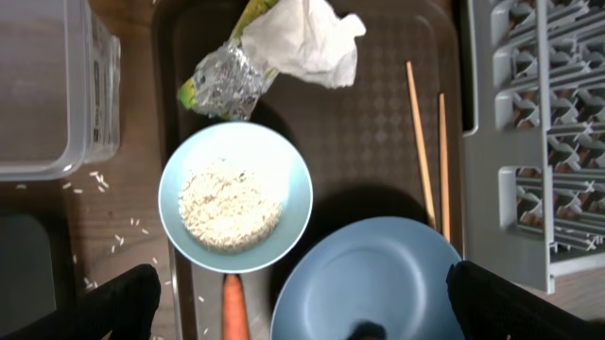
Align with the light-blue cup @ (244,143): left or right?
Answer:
Left.
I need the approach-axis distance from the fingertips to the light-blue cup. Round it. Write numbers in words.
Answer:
Seventeen centimetres.
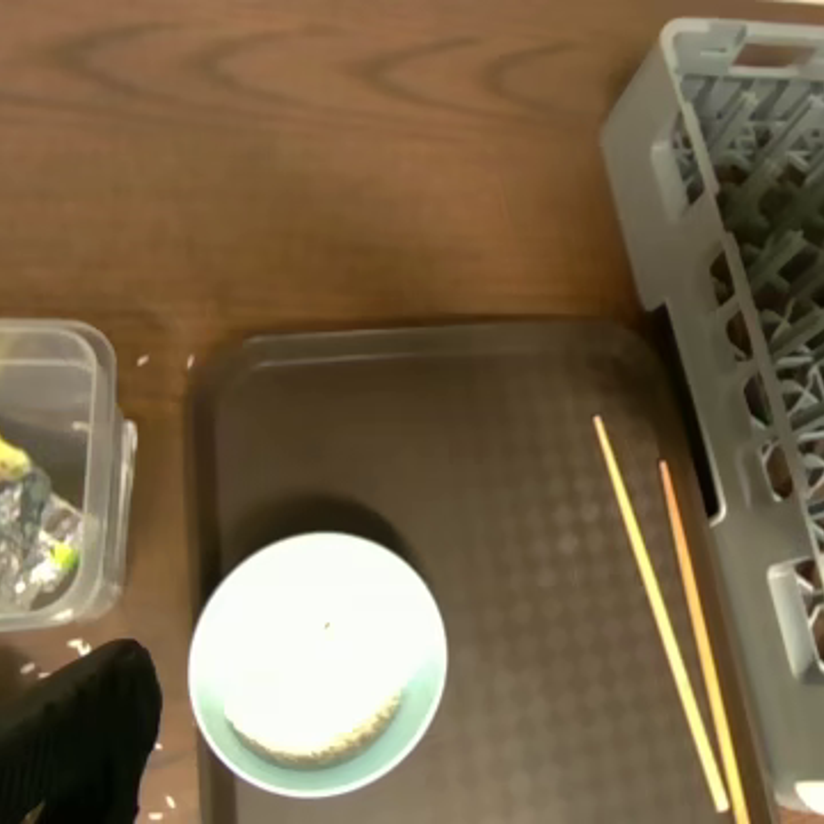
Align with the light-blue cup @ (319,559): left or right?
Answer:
Left.
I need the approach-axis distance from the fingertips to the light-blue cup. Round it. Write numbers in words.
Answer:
Twenty-three centimetres.
